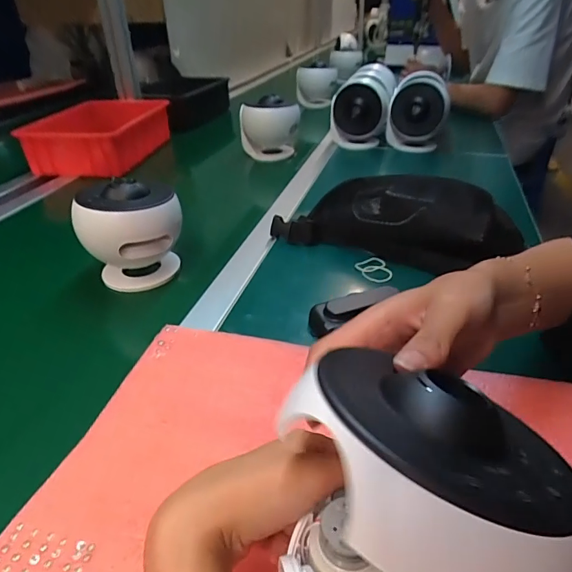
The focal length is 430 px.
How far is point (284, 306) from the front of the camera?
46.7cm

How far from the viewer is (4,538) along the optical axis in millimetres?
265

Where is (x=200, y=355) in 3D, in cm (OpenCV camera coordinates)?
(-7.7, 6.2, 39.0)

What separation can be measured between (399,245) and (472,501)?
431 mm

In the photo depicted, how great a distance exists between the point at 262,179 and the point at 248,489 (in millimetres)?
853

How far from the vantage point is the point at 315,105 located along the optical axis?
1.35 m

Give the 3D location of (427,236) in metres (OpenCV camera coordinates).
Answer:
(0.169, -0.059, 0.515)

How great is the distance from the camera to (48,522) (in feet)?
0.89

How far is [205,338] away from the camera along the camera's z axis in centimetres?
40.6

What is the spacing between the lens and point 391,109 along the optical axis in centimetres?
84.8

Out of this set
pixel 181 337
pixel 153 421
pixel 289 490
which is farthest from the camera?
pixel 181 337

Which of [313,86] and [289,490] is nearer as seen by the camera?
[289,490]

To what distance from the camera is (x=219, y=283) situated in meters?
0.50

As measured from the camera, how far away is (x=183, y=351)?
0.40 m

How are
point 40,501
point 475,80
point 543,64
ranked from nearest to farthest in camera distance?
point 40,501 → point 543,64 → point 475,80

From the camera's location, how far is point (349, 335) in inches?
9.13

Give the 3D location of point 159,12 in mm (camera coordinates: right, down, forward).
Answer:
(-395, -852, 1344)

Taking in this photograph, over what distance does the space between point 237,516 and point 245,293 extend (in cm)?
32.1

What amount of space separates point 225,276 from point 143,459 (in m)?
0.25

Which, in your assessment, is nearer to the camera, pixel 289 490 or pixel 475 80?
pixel 289 490

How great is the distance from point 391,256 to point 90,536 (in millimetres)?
413

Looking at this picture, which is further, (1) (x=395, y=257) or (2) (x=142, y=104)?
(2) (x=142, y=104)

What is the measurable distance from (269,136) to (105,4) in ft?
1.57
